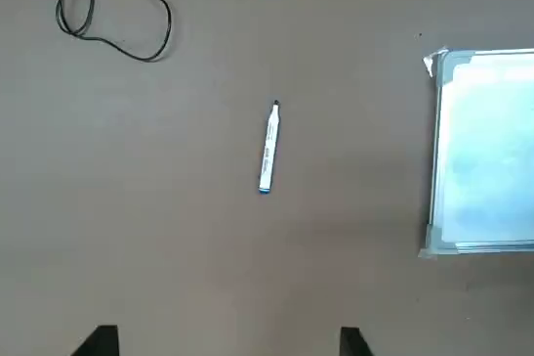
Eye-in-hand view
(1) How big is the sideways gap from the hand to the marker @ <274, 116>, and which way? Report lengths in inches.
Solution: Right: 1.4 inches.
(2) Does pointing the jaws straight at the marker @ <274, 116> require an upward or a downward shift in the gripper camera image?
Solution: Up.
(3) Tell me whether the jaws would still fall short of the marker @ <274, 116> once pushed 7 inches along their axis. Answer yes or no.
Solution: Yes.
